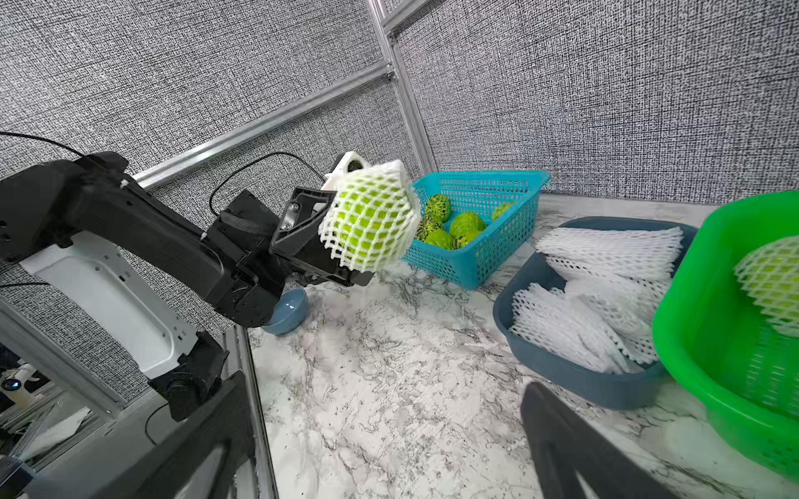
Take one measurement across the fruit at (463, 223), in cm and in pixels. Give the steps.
Real size ≈ 6.6 cm
Opposite edges: (450, 228), (481, 219)
Size in pixels = √((481 − 450)² + (228 − 219)²) = 32 px
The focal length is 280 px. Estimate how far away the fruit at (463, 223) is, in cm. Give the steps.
Distance = focal length × real size / size in pixels = 280 × 6.6 / 32 = 57.8 cm
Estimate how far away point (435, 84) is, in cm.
80.7
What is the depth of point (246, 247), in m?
0.327
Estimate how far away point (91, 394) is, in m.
0.639
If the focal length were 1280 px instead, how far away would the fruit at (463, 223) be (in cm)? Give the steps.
Distance = focal length × real size / size in pixels = 1280 × 6.6 / 32 = 264.0 cm
